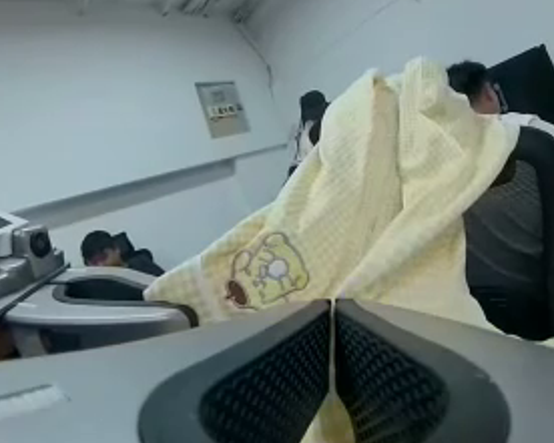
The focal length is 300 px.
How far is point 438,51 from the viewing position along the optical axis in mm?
1788

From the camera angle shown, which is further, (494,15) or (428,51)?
(428,51)

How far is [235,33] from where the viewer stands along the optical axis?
2958 mm

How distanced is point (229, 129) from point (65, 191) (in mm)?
1492

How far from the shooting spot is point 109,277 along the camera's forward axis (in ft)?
0.703

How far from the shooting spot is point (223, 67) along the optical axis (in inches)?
111.05

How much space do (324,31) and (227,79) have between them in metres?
1.079

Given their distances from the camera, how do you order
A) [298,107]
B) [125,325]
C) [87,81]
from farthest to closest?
[298,107] > [87,81] > [125,325]

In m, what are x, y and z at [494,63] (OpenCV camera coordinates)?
(1.490, -1.043, 1.540)

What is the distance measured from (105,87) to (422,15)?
255.1 centimetres

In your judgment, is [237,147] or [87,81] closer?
[87,81]

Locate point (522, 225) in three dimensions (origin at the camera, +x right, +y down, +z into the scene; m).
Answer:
(0.358, 0.024, 0.364)

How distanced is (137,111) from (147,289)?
249.5 cm

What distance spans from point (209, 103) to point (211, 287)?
2.799 meters

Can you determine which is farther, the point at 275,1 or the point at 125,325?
the point at 275,1

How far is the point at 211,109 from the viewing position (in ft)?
8.840

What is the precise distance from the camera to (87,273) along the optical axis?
214 mm

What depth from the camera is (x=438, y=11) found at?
5.427 feet

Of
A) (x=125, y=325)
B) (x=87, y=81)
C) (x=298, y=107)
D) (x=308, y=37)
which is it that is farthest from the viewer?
(x=298, y=107)

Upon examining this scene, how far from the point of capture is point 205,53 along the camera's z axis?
2.702 metres

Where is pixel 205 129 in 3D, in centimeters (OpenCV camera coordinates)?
(-65.7, -80.4, 263.9)

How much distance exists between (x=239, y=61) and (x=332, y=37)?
107.0 centimetres

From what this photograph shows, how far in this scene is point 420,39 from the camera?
72.64 inches
